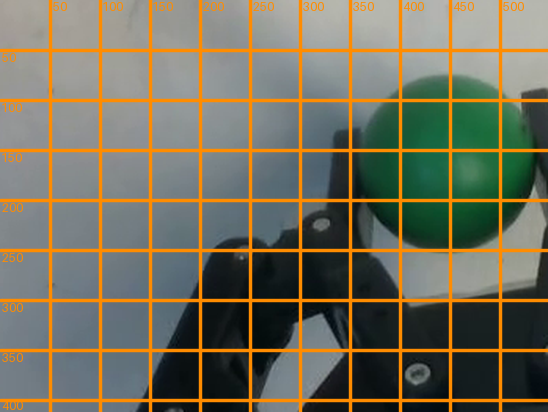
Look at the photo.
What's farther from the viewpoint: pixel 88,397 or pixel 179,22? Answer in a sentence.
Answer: Of the pair pixel 88,397 and pixel 179,22, the one farther out is pixel 88,397.
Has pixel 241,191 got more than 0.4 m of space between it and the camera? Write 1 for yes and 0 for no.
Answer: 0
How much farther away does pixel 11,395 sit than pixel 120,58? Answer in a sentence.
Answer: Compared with pixel 120,58, pixel 11,395 is farther from the lens by 0.061 m.
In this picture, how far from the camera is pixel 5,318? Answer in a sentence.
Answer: The z-distance from the camera to pixel 5,318 is 0.338 m.
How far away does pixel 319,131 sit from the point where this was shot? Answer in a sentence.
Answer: The depth at pixel 319,131 is 0.308 m.
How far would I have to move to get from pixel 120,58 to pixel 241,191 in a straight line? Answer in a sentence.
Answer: The direct distance between pixel 120,58 and pixel 241,191 works out to 0.057 m.
